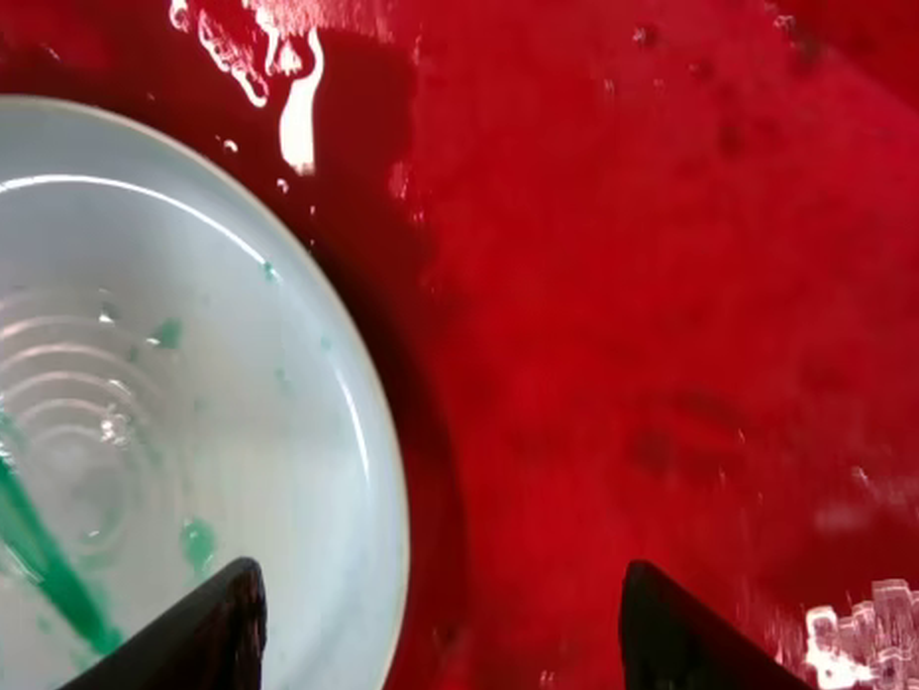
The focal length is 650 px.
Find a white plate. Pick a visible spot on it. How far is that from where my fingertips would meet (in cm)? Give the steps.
Where the fingertips would meet: at (440, 590), depth ~ 9.5 cm
White plate: at (36, 234), depth ~ 15.6 cm
Ahead = object depth - fingertip depth = 15.6 - 9.5 = 6.1 cm
Right of the fingertips ~ -9.9 cm
Down from the fingertips ~ -6.4 cm
Straight-line distance = sqrt(ahead**2 + right**2 + down**2) = sqrt(6.1**2 + (-9.9)**2 + (-6.4)**2) = 13.3 cm
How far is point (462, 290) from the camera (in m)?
0.147
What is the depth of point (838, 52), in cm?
13.0
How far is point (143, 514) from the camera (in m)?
0.160
